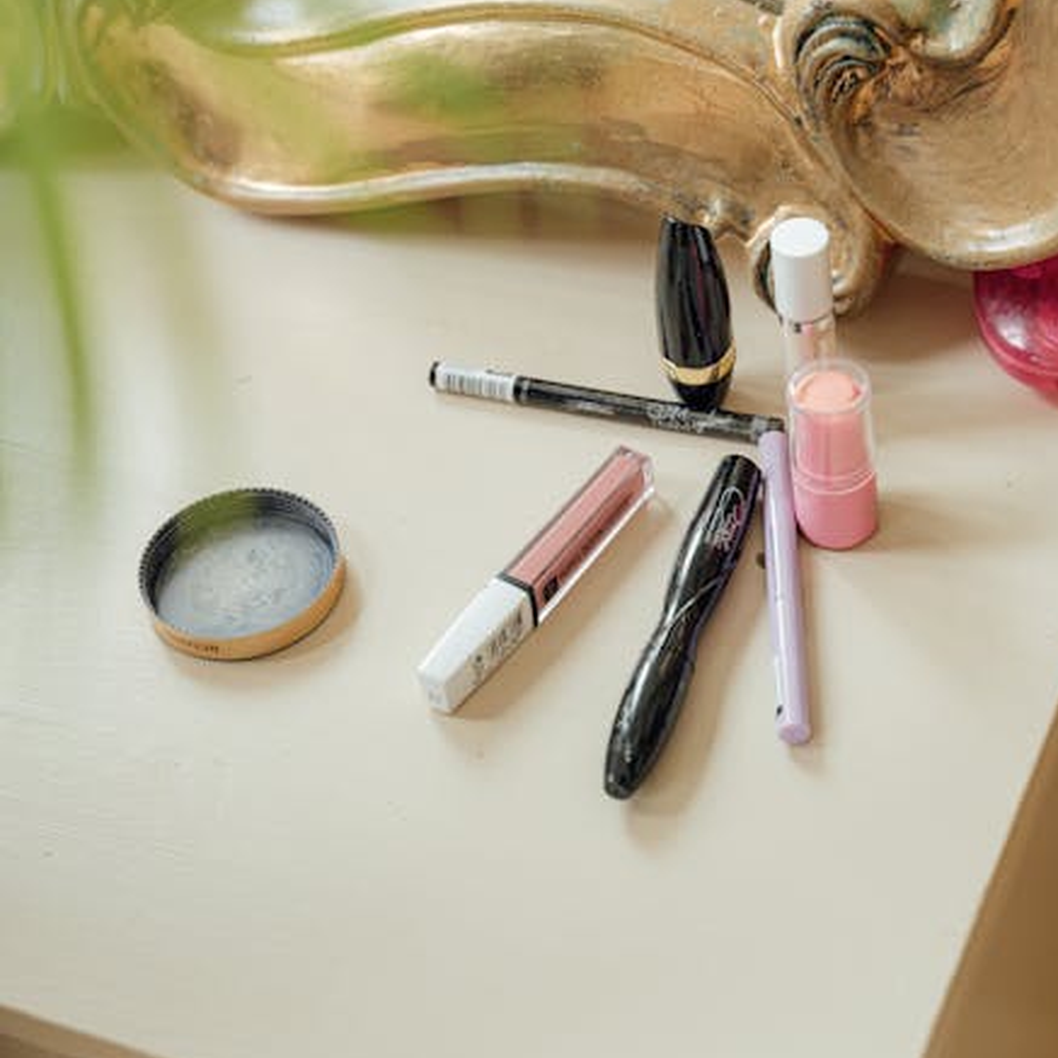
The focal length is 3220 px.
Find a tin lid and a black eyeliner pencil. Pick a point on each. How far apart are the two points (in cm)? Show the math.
Tin lid: pixel (240, 572), depth: about 93.3 cm
Black eyeliner pencil: pixel (599, 403), depth: about 96.7 cm
Offset across the image: about 11.5 cm
Depth offset = 96.7 - 93.3 = 3.4 cm
Total distance = sqrt(offset across the image^2 + depth offset^2) = sqrt(11.5^2 + 3.4^2) = 12.0 cm
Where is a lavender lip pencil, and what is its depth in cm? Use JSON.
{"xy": [785, 591], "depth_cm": 89.9}
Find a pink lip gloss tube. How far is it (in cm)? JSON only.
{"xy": [536, 579], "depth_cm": 90.6}
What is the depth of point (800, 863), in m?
0.842
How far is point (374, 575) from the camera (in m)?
0.928
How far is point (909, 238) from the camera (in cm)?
95.6
